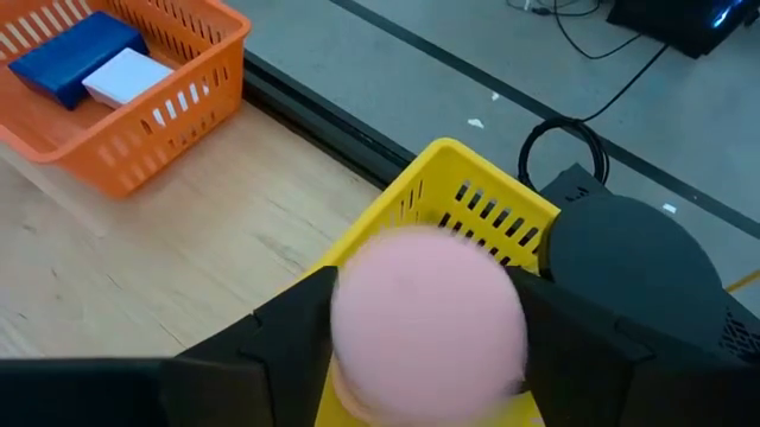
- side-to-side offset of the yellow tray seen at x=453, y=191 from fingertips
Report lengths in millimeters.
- 21 millimeters to the right, roughly.
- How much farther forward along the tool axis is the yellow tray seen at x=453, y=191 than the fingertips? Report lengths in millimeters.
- The yellow tray seen at x=453, y=191 is 72 millimeters ahead.
